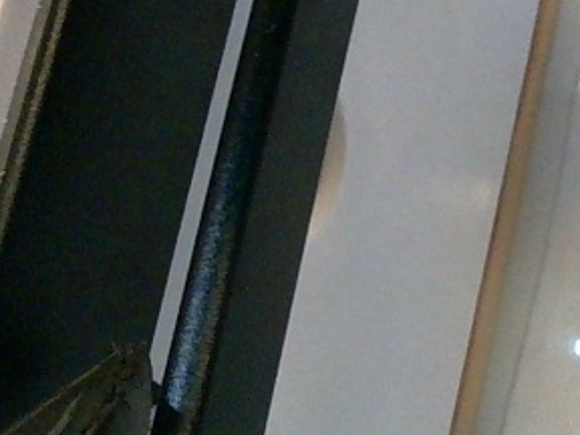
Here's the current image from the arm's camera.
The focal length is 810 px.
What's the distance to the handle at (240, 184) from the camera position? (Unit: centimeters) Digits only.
9.1

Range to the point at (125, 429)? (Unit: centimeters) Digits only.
9.3

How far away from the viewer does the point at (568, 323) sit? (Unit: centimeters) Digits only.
23.1

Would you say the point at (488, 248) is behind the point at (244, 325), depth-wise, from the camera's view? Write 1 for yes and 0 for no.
1

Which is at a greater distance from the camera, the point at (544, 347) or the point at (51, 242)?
point at (544, 347)

